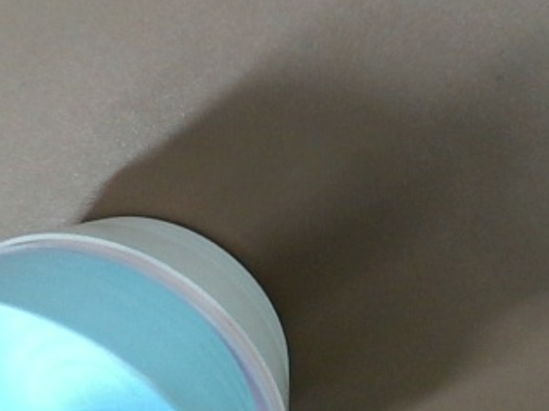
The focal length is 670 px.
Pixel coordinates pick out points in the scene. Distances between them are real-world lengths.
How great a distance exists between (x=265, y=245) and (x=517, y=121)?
3.30 inches

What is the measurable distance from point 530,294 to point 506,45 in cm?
7.4

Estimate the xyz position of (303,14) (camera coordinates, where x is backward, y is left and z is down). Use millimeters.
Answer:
(-191, -8, -54)

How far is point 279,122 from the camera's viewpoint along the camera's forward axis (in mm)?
202

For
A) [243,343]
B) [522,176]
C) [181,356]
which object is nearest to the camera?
[181,356]

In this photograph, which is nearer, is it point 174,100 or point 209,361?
point 209,361

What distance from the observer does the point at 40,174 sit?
22.8cm

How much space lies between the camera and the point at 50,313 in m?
0.13

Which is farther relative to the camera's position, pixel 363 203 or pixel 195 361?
pixel 363 203

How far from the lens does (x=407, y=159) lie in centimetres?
19.5

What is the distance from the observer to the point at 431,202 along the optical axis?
0.644ft

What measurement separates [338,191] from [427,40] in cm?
5.0

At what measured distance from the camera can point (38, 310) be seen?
13.0 cm

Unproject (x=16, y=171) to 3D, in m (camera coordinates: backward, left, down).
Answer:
(-0.230, 0.087, -0.011)

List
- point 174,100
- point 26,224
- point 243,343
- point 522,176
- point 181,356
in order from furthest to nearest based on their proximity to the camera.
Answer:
point 26,224 > point 174,100 > point 522,176 > point 243,343 > point 181,356

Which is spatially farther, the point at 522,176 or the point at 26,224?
the point at 26,224

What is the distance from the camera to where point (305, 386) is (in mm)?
224

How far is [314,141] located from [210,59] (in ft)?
0.13

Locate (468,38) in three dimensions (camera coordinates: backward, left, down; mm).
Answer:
(-182, -53, -45)

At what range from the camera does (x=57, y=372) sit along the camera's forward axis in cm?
19.4

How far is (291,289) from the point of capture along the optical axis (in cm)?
21.4

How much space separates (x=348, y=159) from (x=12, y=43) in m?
0.11
